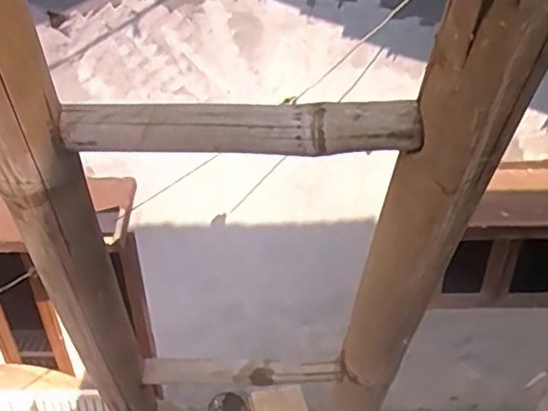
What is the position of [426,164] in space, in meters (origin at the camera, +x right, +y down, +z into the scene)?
(0.107, -0.029, 0.445)

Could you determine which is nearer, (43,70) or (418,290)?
(43,70)

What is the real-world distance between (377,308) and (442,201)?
19.9 cm

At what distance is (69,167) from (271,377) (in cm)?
44.0

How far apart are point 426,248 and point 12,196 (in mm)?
332

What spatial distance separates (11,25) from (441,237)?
1.136 ft

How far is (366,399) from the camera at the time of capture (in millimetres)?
845

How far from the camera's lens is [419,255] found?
0.533 meters

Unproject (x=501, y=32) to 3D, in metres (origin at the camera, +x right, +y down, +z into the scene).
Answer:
(0.123, -0.093, 0.344)

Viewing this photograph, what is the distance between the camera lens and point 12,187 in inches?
18.06

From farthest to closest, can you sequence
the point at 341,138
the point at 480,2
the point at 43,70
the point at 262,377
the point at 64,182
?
the point at 262,377
the point at 64,182
the point at 341,138
the point at 43,70
the point at 480,2

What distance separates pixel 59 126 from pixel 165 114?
0.077 m

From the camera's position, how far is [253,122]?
1.460 feet

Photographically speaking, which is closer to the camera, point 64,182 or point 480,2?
point 480,2

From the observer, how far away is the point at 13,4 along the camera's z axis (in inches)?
13.75

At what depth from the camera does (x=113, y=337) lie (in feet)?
2.216

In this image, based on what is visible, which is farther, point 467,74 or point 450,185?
point 450,185

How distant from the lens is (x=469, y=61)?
36.6cm

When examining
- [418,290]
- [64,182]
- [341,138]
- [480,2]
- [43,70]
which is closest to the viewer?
[480,2]

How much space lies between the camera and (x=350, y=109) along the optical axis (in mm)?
446

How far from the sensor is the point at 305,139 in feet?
1.445

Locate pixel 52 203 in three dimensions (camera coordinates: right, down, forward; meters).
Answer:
(-0.175, -0.002, 0.485)

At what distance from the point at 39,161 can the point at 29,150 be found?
0.013m
